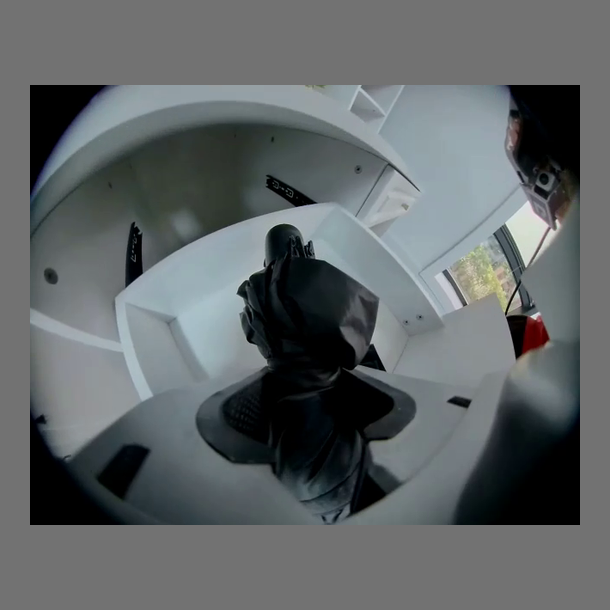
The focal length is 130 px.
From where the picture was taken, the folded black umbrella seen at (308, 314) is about 7.9 cm away.
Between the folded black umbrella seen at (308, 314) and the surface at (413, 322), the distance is 27.8 cm.
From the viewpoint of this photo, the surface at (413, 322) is 23.1 cm away.
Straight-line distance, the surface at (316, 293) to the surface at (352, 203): 22.5 cm.
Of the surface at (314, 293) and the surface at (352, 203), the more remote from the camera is the surface at (352, 203).
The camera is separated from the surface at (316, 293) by 8.0 cm.
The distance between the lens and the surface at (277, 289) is 8.5 cm.
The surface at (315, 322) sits 7.9 cm from the camera.
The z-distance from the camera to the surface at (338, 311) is 7.9 cm.
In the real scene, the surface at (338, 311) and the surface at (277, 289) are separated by 4.3 cm, point to point.
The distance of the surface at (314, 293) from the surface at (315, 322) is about 1.8 cm.
